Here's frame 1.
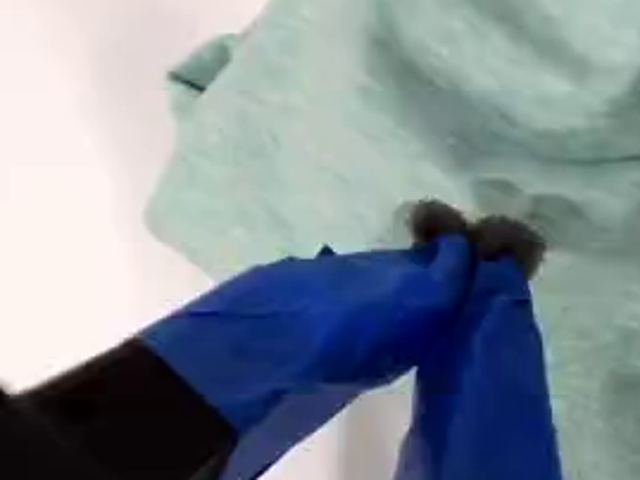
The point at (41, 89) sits 306 millimeters from the camera.
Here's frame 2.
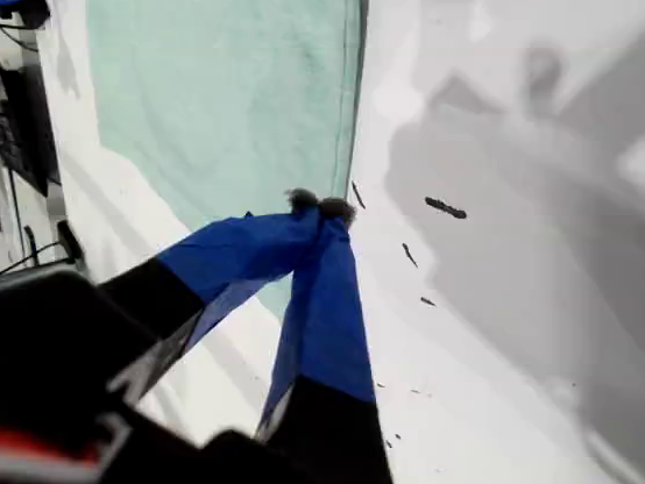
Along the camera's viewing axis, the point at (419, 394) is 220 millimeters out.
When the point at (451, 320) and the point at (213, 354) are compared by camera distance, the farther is the point at (213, 354).
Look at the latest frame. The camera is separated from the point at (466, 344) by 194 millimeters.
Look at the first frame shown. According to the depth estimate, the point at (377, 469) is 258 millimeters from the camera.
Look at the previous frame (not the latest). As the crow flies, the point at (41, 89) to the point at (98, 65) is 19 millimeters.
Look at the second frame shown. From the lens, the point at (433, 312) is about 203 millimeters away.
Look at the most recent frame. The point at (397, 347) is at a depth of 224 millimeters.
